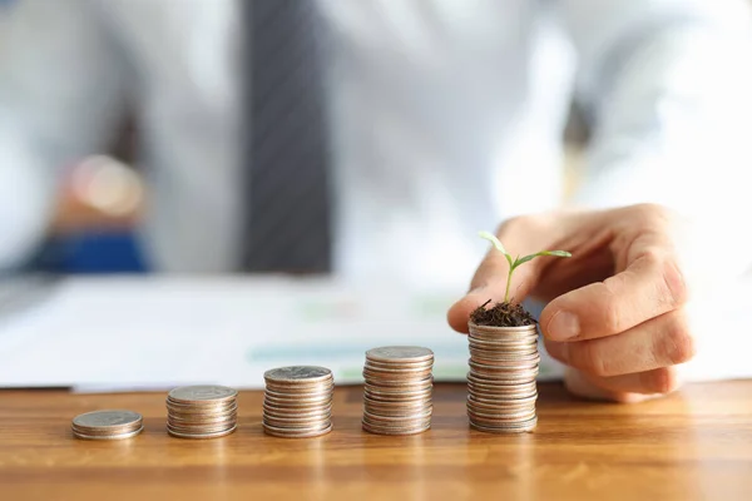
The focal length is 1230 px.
Estimate the camera's range to pixel (663, 301).
a: 43 centimeters
b: 11 centimeters
c: 85 centimeters
d: 22 centimeters
Answer: a
What's the depth of the green seedling at (518, 258) in this frame?
a: 31 centimeters
b: 45 centimeters
Answer: b
How long would a straight line from the green seedling at (518, 258) to the silver coin at (108, 436) be?
a: 16 centimeters
b: 11 centimeters
c: 8 centimeters
d: 6 centimeters
Answer: a
Q: distance between pixel (485, 371) and pixel (600, 242)?
a: 39 centimeters
b: 85 centimeters
c: 18 centimeters
d: 8 centimeters
Answer: d
Estimate depth: the silver coin at (108, 436).
a: 10 centimeters
b: 42 centimeters
c: 21 centimeters
d: 86 centimeters
Answer: b
